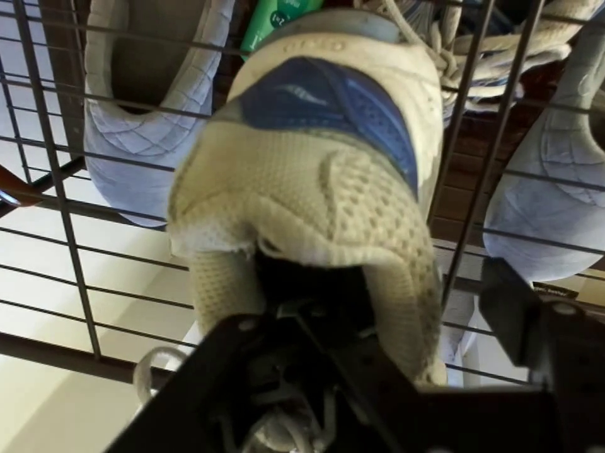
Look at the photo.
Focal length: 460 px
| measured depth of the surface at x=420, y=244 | 12.3 cm. |
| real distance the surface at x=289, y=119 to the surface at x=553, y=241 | 26.9 cm. |
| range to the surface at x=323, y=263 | 10.2 cm. |
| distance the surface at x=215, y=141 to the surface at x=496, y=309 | 10.3 cm. |
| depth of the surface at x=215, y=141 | 11.1 cm. |
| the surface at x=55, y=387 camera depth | 106.6 cm. |
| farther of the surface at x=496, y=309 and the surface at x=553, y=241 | The surface at x=553, y=241. |
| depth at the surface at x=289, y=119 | 11.1 cm. |
